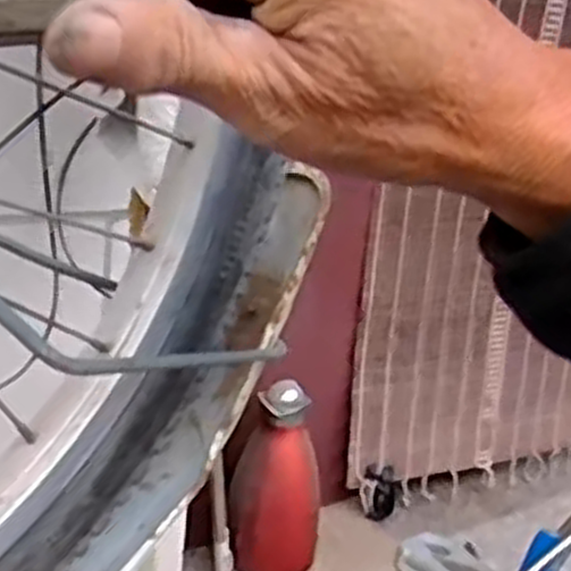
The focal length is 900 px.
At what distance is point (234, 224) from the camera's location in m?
0.364

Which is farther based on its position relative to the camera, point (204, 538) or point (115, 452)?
point (204, 538)

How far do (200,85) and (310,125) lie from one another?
0.028 meters

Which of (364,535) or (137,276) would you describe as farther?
(364,535)

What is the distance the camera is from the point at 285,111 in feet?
0.712

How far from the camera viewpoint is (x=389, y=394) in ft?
4.827

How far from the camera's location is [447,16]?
0.711ft

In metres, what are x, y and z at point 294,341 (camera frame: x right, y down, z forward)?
(0.014, 0.087, 1.404)

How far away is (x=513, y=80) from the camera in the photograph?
0.228 metres

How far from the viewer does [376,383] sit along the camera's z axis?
146.0cm

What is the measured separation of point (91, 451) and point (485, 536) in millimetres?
1242

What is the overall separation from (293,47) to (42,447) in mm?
195

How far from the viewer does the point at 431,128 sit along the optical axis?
0.732 ft

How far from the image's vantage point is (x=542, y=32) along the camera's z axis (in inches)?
53.57

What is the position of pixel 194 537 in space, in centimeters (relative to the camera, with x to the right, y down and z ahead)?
(-13.0, 36.1, 129.1)

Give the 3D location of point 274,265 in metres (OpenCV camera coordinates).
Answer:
(-0.005, -0.009, 0.406)

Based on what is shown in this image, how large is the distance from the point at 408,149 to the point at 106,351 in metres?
0.169

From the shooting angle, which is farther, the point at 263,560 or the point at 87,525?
the point at 263,560

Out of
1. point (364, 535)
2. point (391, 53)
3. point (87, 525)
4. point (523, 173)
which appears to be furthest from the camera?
point (364, 535)

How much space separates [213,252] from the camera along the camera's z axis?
361mm

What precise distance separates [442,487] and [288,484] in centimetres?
40.4

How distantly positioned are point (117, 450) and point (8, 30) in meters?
0.193

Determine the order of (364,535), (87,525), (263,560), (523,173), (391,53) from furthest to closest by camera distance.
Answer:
(364,535)
(263,560)
(87,525)
(523,173)
(391,53)
